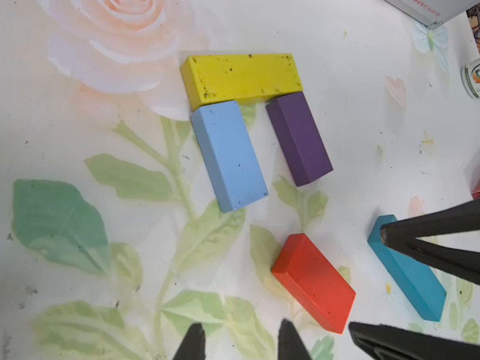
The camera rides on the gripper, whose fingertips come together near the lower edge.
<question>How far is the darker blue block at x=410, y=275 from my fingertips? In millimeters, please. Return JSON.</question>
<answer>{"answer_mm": 217}</answer>
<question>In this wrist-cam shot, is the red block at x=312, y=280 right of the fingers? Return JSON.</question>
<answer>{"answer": true}</answer>
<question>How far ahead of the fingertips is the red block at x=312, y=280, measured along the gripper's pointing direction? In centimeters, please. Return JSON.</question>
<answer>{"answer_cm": 8.6}</answer>
